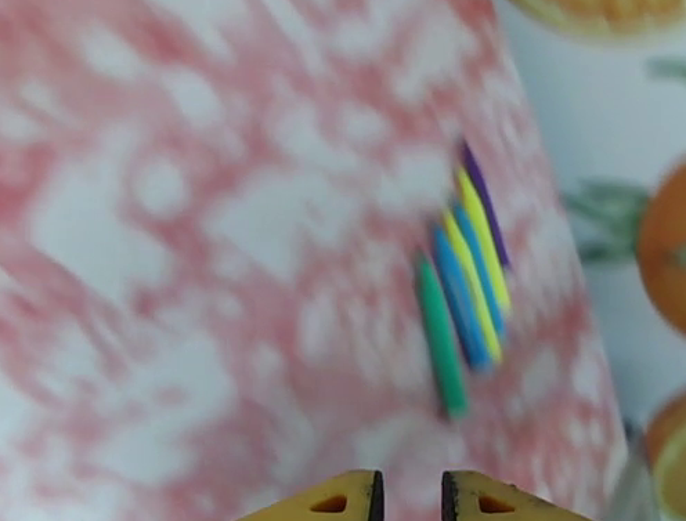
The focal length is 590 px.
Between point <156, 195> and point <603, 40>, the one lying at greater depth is point <603, 40>.
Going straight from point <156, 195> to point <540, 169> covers 45.4 cm.
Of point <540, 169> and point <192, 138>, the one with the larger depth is point <540, 169>.
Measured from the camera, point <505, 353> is 48.3 cm away.
